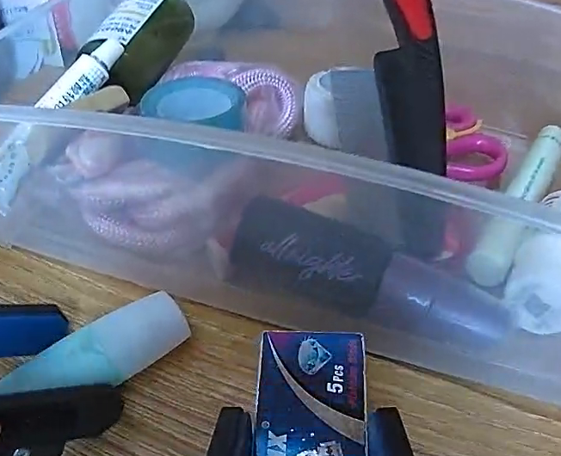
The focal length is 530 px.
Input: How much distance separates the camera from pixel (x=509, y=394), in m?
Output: 0.150 m
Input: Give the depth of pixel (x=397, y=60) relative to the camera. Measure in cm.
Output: 19.2 cm
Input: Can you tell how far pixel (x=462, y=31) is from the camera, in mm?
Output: 228 mm
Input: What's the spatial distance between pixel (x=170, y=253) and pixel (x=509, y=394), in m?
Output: 0.116 m
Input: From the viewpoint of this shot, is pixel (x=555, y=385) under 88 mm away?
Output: No
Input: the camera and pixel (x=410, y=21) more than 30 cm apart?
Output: No
